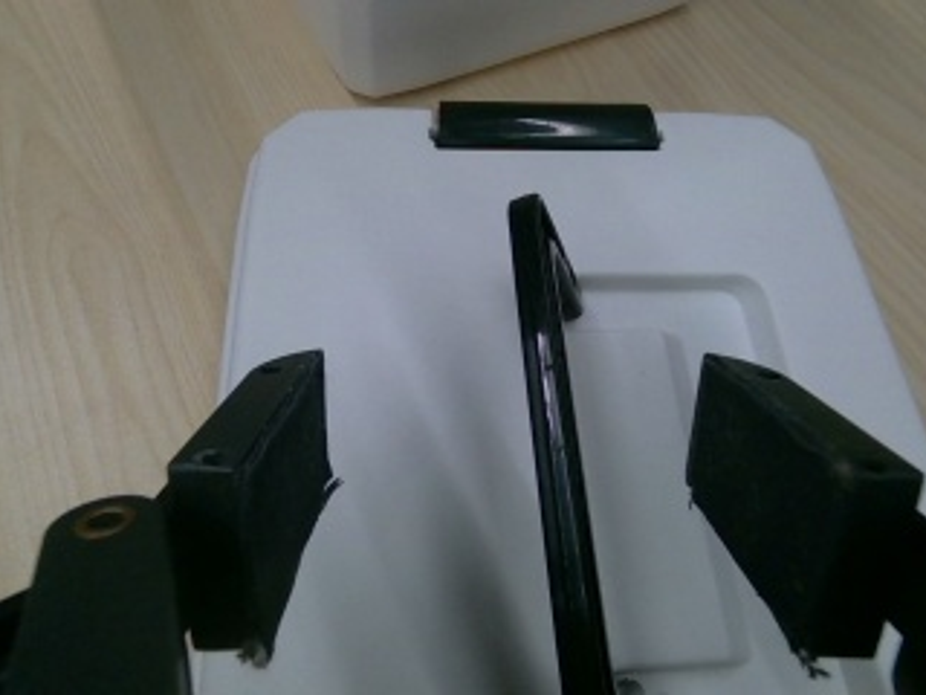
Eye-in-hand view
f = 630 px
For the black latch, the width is 15 millimeters.
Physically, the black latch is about 67 millimeters in length.
